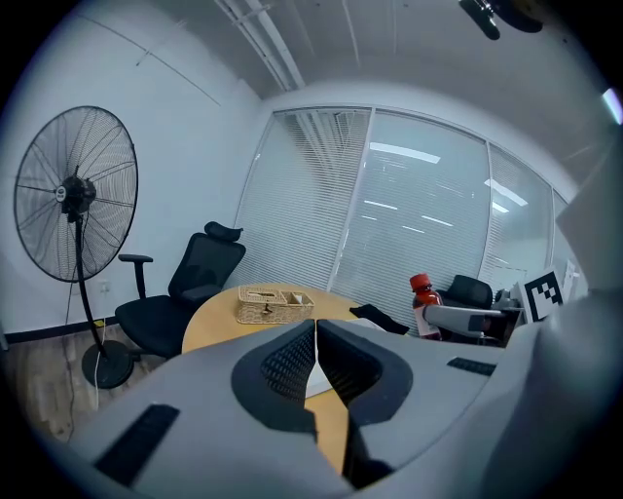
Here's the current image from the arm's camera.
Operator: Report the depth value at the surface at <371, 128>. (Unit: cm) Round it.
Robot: 97
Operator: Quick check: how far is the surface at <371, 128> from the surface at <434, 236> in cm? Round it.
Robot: 99
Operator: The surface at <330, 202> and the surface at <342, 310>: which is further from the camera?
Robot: surface at <330, 202>
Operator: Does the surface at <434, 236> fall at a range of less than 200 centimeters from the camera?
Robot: Yes.
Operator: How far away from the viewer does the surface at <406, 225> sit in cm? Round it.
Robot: 90
